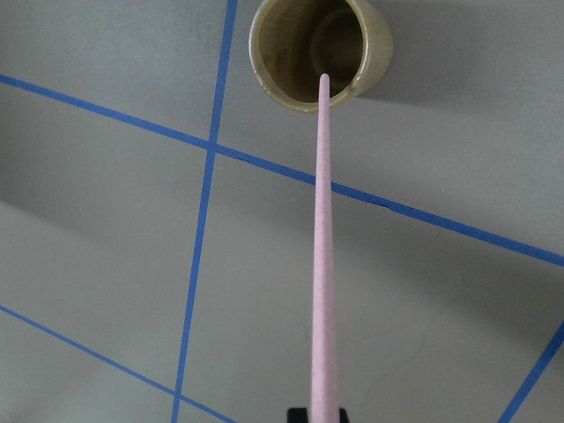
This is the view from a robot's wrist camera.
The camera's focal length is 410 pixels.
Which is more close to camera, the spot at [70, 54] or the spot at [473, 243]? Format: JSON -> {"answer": "spot at [473, 243]"}
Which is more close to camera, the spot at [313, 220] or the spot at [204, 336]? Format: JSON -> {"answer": "spot at [313, 220]"}
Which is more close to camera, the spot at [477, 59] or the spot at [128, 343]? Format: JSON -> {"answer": "spot at [477, 59]"}
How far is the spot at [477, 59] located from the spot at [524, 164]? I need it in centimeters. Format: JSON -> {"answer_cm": 10.0}
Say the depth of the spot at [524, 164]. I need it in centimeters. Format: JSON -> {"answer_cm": 35.4}
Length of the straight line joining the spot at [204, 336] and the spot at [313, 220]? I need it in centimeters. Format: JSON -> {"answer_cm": 24.4}
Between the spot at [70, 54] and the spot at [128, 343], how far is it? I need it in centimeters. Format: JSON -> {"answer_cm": 40.8}
